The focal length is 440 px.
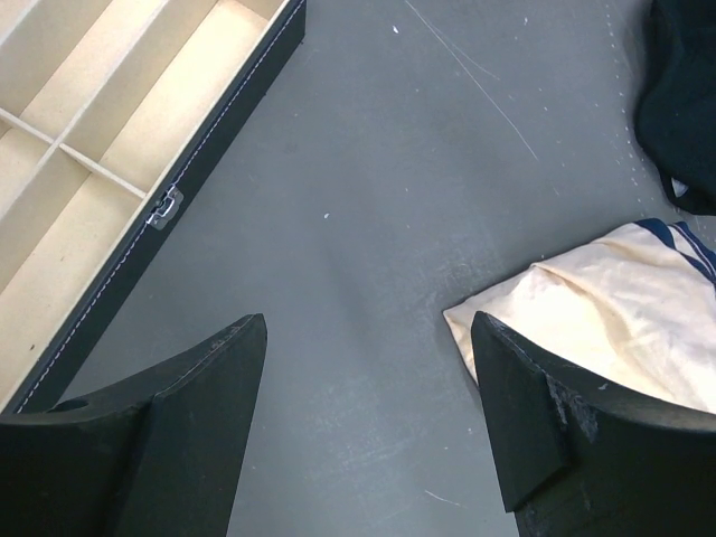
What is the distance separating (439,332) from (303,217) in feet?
0.420

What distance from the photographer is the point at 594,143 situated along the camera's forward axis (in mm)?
357

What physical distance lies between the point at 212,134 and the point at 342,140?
0.315 ft

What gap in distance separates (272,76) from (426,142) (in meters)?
0.123

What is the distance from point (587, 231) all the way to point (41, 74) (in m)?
0.405

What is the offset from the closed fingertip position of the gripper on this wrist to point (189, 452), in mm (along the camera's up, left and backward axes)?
(-18, 37, 60)

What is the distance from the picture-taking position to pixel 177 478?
0.083 meters

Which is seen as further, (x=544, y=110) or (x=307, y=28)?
(x=544, y=110)

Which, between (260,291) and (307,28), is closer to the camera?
(260,291)

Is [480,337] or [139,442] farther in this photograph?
[480,337]

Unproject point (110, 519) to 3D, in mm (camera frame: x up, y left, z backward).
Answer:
(-39, 39, -67)

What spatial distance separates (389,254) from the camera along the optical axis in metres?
0.318

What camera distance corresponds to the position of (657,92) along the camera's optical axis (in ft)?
1.159

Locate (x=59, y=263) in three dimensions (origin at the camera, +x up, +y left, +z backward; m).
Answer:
(0.004, 0.194, -0.276)

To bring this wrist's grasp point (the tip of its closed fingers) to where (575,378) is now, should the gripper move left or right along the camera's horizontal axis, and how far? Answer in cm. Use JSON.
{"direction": "right", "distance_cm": 4.3}

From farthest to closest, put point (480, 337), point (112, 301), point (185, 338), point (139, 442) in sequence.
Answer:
1. point (185, 338)
2. point (112, 301)
3. point (480, 337)
4. point (139, 442)

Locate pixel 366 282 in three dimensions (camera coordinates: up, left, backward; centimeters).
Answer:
(-0.9, -0.2, -31.3)

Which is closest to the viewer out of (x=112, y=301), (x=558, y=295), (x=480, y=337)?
(x=480, y=337)

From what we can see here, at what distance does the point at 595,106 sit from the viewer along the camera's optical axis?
1.185 feet

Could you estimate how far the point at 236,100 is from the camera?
0.903ft

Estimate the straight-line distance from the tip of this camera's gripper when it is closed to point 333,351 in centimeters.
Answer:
16.1

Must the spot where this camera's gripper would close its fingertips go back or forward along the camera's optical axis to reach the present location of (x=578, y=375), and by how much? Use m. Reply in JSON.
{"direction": "back", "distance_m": 0.058}

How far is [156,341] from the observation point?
28.6 cm

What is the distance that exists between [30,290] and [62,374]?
6.1cm

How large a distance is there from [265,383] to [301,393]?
0.025 metres

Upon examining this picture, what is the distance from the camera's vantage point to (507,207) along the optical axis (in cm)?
33.8

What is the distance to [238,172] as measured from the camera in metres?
0.308
